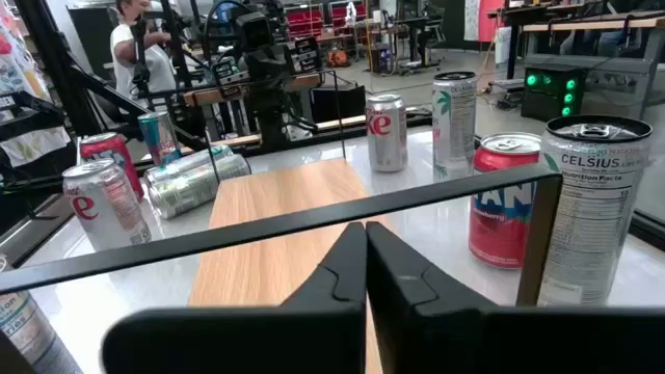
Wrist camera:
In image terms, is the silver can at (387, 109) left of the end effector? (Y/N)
N.
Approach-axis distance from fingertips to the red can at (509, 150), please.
0.232 m.
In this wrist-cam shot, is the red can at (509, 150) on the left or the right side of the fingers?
Right.
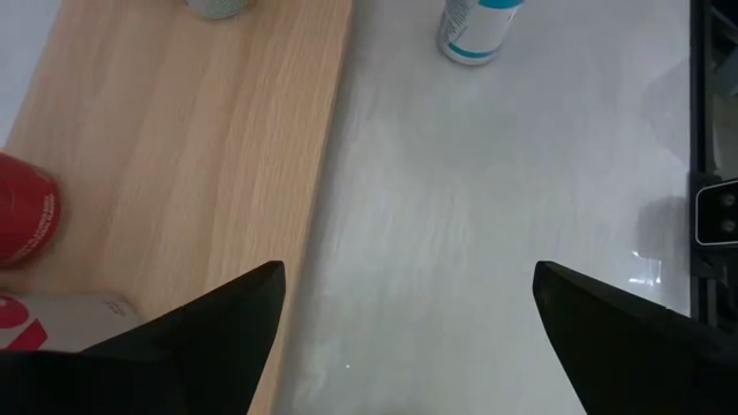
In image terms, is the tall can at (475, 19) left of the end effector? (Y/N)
N.
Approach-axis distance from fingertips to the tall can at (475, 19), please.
0.185 m.
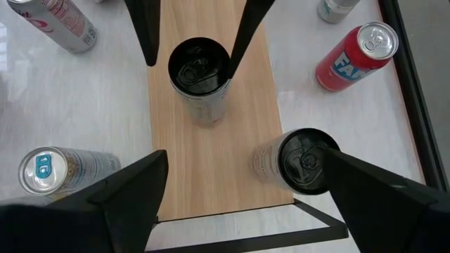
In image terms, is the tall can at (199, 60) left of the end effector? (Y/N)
Y.
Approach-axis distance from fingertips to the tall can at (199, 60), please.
0.109 m.
